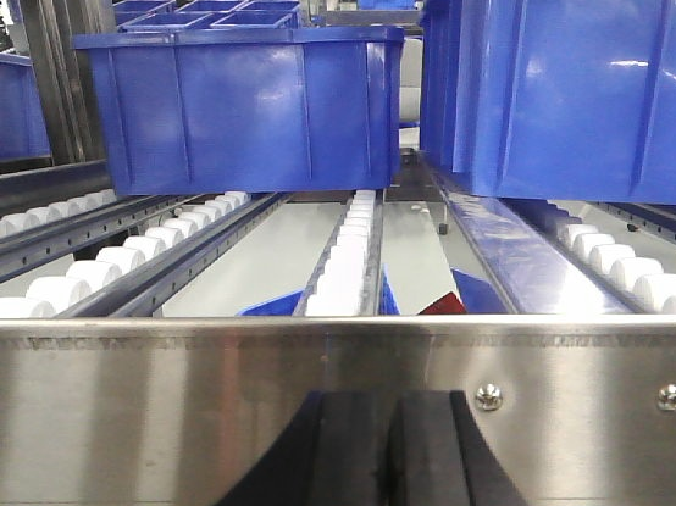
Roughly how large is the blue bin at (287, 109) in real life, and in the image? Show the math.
Real size ≈ 32.4 cm
Edges: (101, 114), (397, 107)
Size in pixels = sqrt((397 - 101)^2 + (114 - 107)^2) = 296 px
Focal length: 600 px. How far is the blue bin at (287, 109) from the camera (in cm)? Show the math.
Depth = focal length * real size / size in pixels = 600 * 32.4 / 296 = 65.7 cm
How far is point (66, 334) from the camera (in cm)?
19.6
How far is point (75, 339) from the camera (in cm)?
19.7
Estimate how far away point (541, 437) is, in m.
0.197
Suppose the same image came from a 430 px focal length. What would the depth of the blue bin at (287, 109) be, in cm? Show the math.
Depth = focal length * real size / size in pixels = 430 * 32.4 / 296 = 47.1 cm
